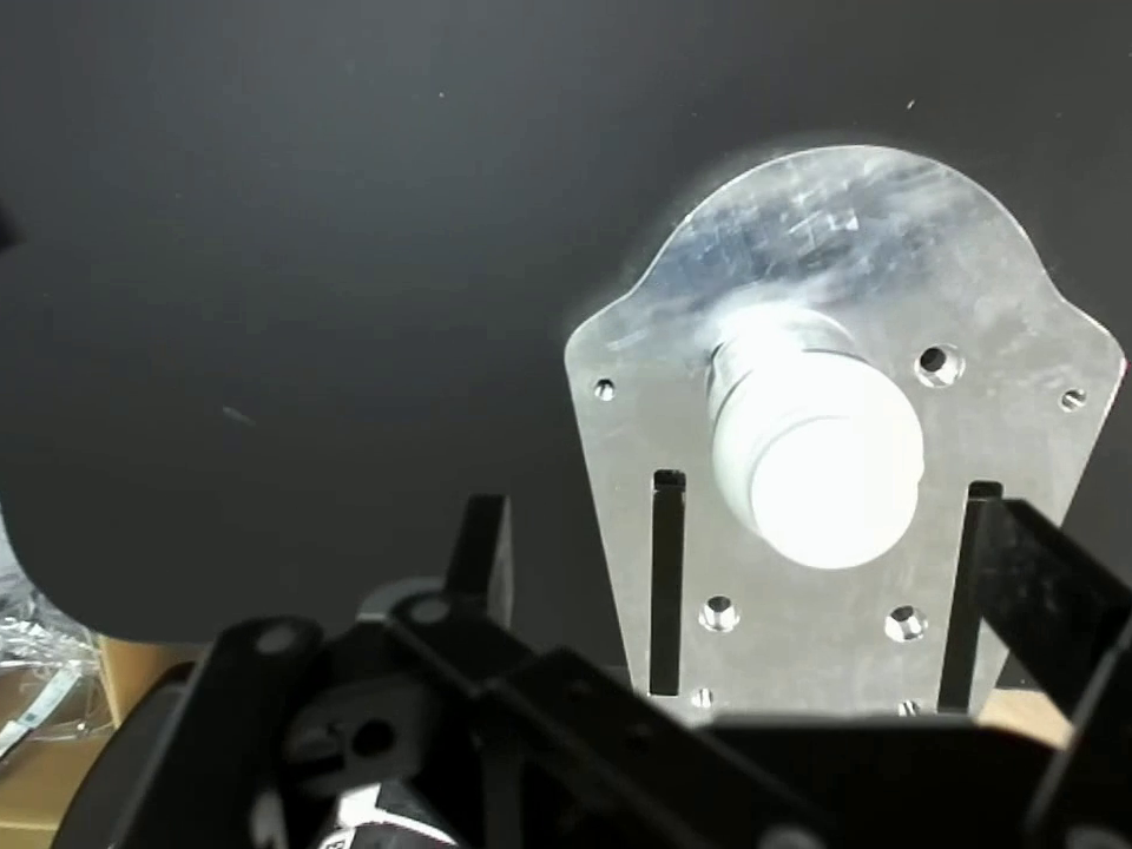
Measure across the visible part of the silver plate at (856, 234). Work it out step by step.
True span ≈ 15.2 cm
Edges: (612, 303), (959, 539)
Apparent span = √((959 − 612)² + (539 − 303)²) = 420 px
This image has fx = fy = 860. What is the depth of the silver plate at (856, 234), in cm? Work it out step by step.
Distance = focal length × true span / apparent span = 860 × 15.2 / 420 = 31.1 cm
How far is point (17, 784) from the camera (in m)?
0.826
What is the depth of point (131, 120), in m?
0.310
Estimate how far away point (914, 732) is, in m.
0.095
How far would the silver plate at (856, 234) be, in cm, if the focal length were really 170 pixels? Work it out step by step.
Distance = focal length × true span / apparent span = 170 × 15.2 / 420 = 6.2 cm
